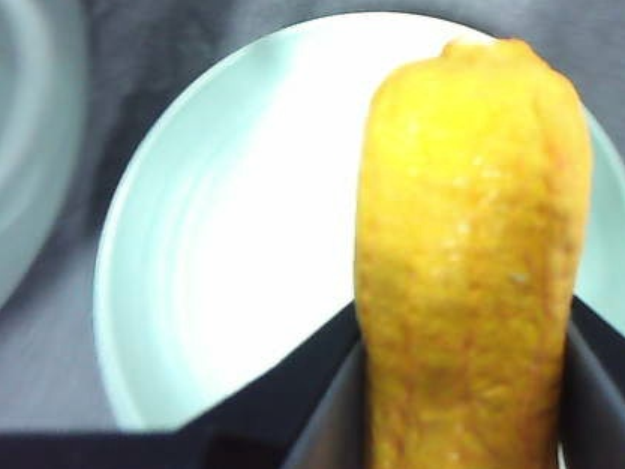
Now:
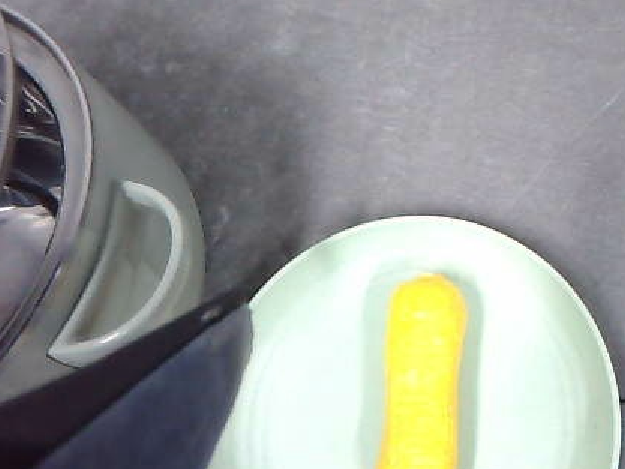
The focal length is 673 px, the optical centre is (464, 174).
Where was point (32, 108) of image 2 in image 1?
out of view
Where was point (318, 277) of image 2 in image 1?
[259, 86]
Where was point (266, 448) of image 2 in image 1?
[193, 302]
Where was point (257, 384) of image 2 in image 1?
[176, 222]
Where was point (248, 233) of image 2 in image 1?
[149, 5]
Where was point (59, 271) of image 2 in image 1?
out of view
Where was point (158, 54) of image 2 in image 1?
out of view
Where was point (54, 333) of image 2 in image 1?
out of view
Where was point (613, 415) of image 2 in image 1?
out of view
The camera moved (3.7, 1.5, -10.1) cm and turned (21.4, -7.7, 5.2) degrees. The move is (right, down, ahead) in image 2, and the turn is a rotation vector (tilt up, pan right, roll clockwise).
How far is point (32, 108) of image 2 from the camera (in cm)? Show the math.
In image 1: out of view, so can't triangulate
Estimated depth: about 34.1 cm
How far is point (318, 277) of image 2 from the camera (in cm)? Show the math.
In image 1: (259, 86)
Lens distortion: small
Corrected for the turn = (259, 86) rotated by (-21.4, 7.7, -5.2) degrees = (356, 355)
Disparity in y = 355 - 277 = 78 px
Pixels from centre = 355 - 174 = 181 px
Depth = (focal length * move down - pixels from centre * move ahead) / disparity = (673 * 1.5 - 181 * (-10.1)) / 78 = (1009.5 - (-1828.1)) / 78 = 2837.6 / 78 = 36.4 cm
